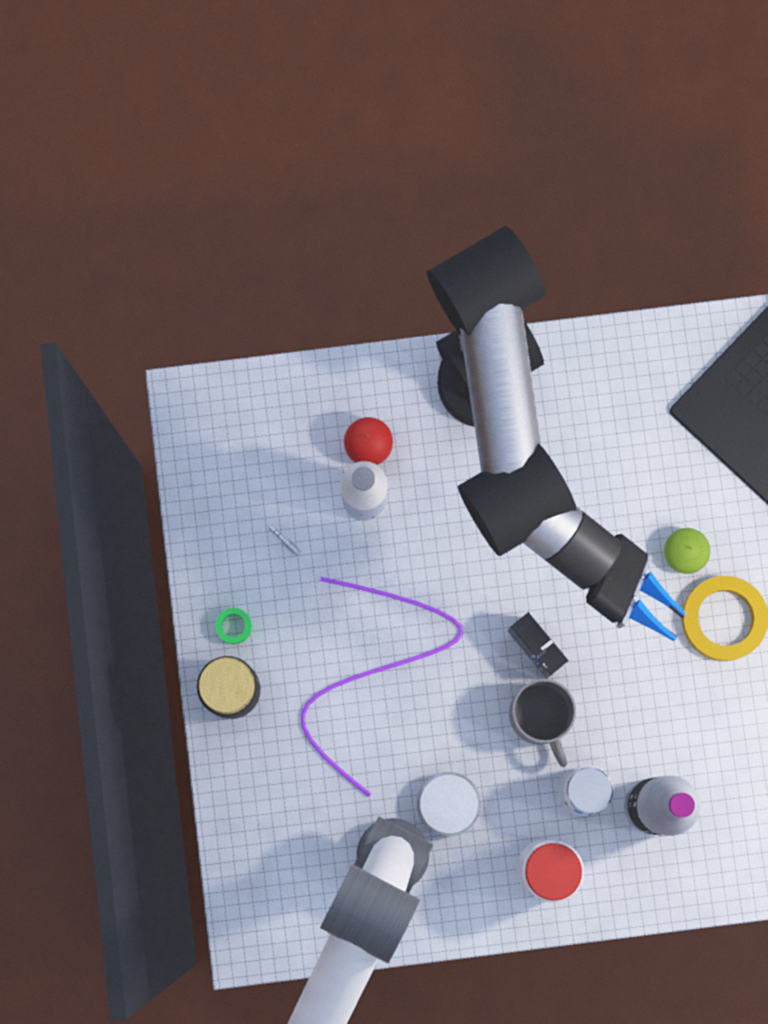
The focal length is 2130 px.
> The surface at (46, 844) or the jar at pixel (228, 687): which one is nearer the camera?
the jar at pixel (228, 687)
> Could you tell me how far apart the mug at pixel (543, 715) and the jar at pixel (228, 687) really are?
roughly 0.43 m
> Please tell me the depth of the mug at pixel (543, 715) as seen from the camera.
roughly 2.89 m
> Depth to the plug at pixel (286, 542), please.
roughly 2.92 m
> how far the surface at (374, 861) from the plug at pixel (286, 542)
roughly 0.59 m
